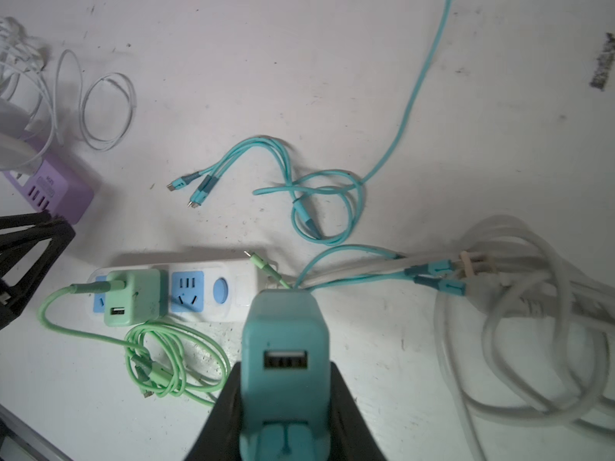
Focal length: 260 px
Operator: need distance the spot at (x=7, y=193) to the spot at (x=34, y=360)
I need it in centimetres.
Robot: 21.7
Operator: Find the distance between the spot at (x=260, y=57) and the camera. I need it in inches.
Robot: 11.1
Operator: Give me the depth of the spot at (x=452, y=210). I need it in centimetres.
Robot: 23.2
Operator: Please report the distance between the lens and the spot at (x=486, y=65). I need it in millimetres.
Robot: 243
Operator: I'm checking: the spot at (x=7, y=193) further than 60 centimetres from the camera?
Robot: No.
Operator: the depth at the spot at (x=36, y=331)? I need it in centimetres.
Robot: 28.3
